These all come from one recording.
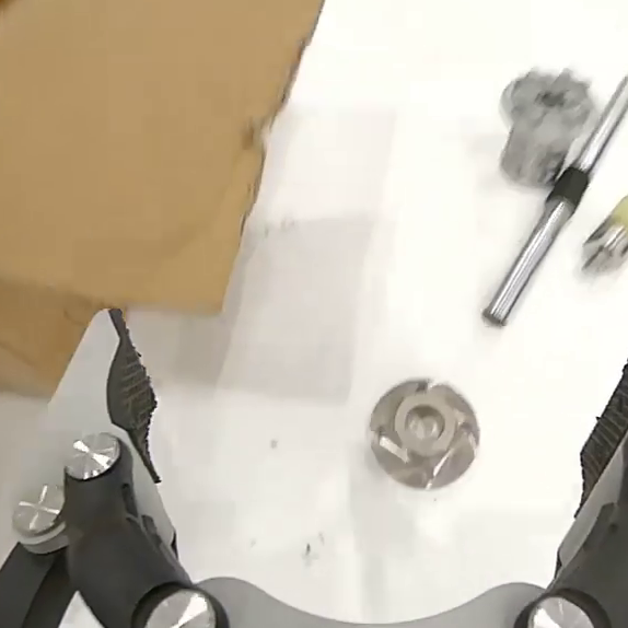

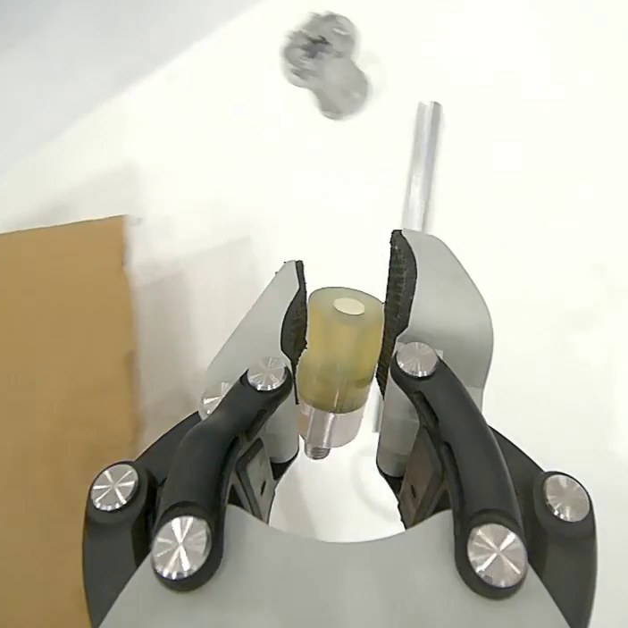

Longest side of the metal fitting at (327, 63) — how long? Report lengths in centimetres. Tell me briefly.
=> Maybe 7.0 cm.
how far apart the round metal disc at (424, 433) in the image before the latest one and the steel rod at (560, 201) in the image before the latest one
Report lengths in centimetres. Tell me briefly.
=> Close to 16.1 cm.
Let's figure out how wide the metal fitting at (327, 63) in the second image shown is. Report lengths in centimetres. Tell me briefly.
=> Close to 5.0 cm.
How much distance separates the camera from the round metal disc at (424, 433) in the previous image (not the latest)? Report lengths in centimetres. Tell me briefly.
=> Looks like 27.1 cm.
